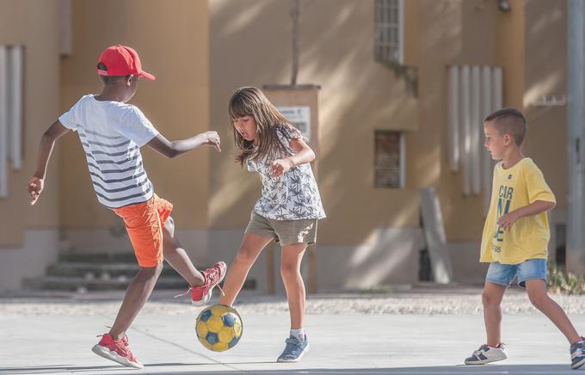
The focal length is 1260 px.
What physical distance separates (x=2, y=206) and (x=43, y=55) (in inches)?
89.6

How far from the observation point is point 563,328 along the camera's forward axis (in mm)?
7672

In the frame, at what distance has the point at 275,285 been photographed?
1825cm

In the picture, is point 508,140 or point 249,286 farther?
point 249,286

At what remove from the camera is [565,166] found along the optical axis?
22.2 meters

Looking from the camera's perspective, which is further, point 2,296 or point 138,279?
point 2,296

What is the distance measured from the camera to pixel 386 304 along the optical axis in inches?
543

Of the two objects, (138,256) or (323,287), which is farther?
(323,287)

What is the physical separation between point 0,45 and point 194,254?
405cm

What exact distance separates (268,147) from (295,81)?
10.6 meters

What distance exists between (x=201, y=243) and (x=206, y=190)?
2.56 feet

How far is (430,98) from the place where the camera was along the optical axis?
20.6 meters

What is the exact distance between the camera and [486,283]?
7.95m

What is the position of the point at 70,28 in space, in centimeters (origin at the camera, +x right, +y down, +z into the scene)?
(-329, -236, 1873)

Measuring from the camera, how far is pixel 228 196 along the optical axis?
18484 millimetres

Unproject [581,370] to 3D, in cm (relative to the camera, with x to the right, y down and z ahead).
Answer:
(173, 110, 755)

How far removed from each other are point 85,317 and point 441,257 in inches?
359

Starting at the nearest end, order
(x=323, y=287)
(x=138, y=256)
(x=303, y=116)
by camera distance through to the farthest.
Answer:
(x=138, y=256), (x=303, y=116), (x=323, y=287)

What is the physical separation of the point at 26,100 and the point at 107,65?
34.6 ft

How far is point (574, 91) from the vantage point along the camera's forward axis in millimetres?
17281

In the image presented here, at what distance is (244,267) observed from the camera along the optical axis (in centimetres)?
797

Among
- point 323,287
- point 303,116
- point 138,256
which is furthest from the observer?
point 323,287

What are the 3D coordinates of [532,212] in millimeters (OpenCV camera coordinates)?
(1456, 154, 7633)
